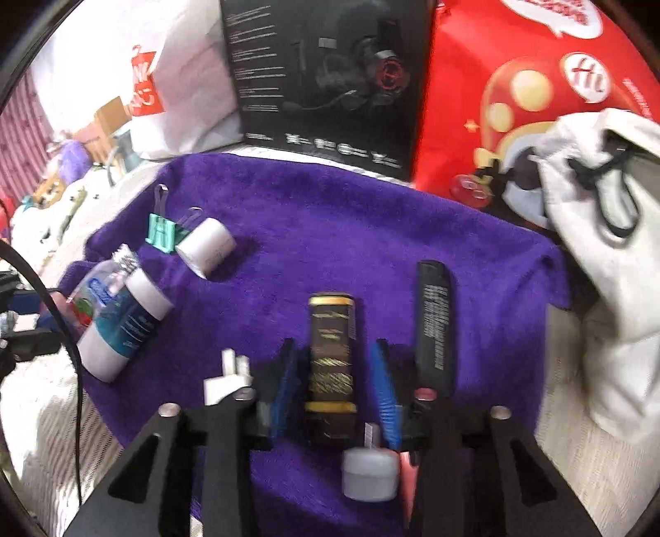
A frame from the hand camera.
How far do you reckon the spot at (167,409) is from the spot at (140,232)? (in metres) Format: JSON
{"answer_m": 0.196}
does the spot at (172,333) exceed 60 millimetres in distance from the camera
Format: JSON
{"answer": true}
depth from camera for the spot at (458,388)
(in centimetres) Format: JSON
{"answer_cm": 11.2}
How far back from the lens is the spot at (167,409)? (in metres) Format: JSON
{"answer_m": 0.063}
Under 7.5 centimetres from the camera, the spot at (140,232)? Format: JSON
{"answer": false}
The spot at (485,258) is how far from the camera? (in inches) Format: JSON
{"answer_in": 5.5}
